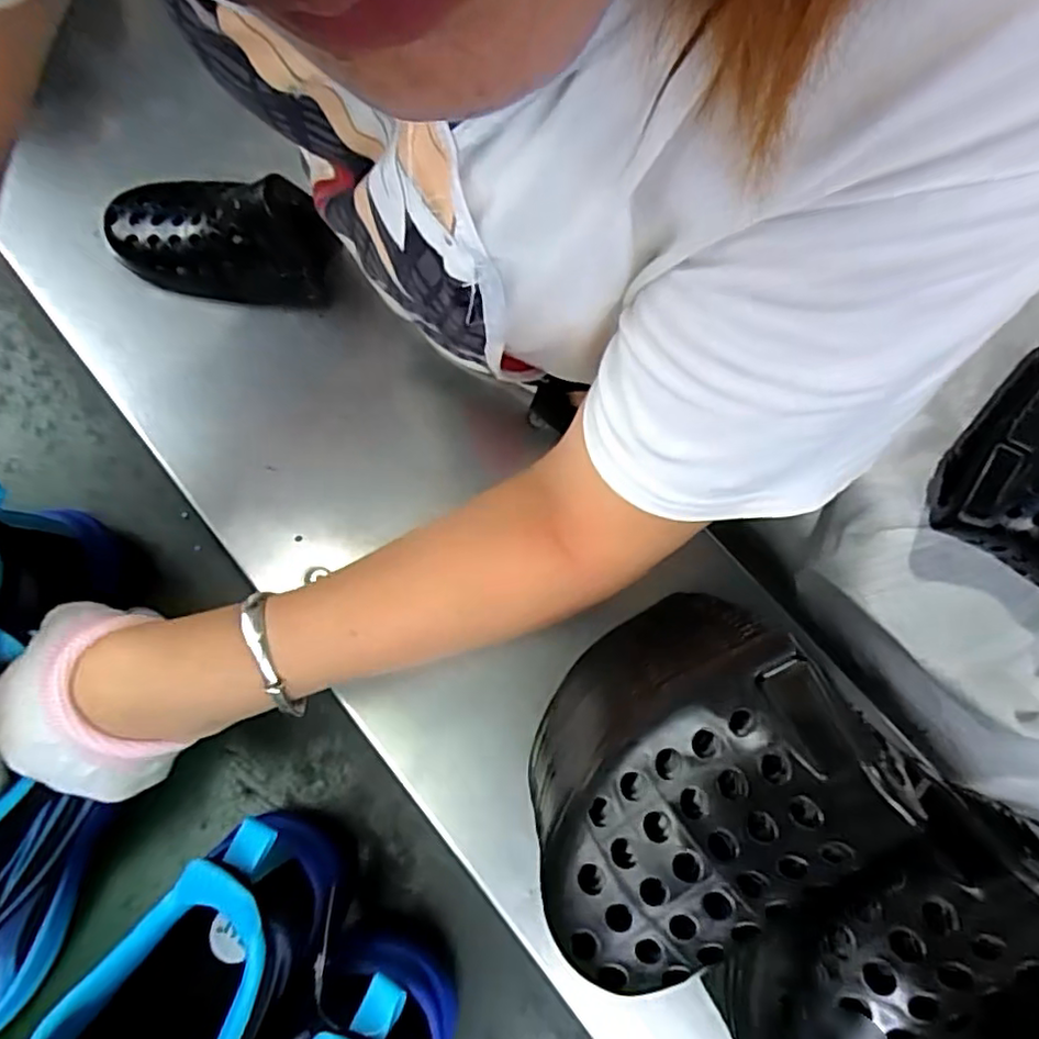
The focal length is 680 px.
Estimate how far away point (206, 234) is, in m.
0.419
